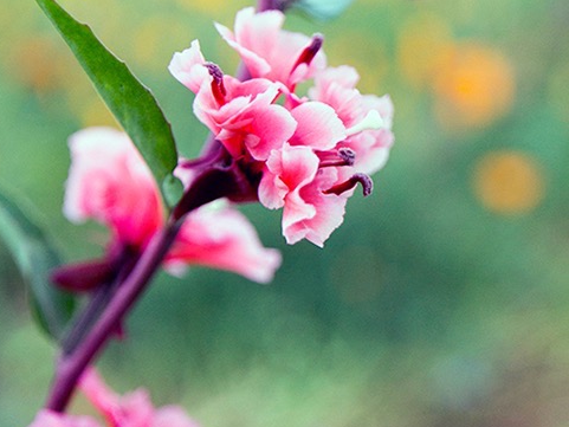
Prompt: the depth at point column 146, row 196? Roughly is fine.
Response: 0.28 meters

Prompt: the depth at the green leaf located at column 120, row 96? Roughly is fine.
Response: 0.23 meters

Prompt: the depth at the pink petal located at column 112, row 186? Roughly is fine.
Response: 0.28 meters

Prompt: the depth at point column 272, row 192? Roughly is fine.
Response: 0.22 meters

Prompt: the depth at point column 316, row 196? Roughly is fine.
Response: 0.22 meters

